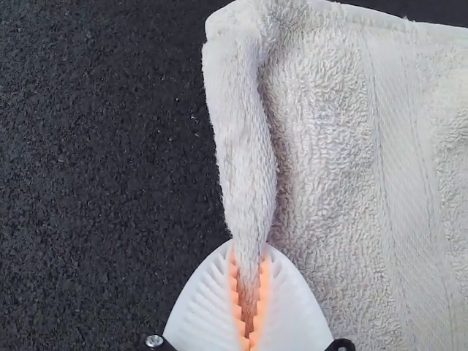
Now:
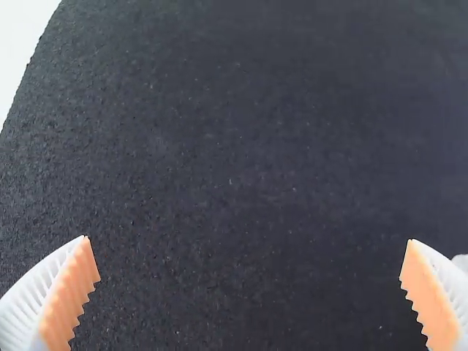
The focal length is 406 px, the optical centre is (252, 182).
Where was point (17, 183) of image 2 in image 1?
out of view
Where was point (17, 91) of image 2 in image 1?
out of view
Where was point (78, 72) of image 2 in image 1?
out of view
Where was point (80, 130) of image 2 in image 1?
out of view
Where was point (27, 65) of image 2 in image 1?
out of view
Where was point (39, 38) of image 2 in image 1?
out of view
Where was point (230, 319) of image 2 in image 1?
out of view
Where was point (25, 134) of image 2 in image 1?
out of view
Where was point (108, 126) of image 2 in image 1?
out of view
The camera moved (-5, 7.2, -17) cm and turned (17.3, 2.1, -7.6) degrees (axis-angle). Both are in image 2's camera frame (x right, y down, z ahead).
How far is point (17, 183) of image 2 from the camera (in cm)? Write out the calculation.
Same point in image 1: out of view, so can't triangulate
Depth: about 21.9 cm
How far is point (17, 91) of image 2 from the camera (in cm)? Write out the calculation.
Same point in image 1: out of view, so can't triangulate
Depth: about 25.8 cm
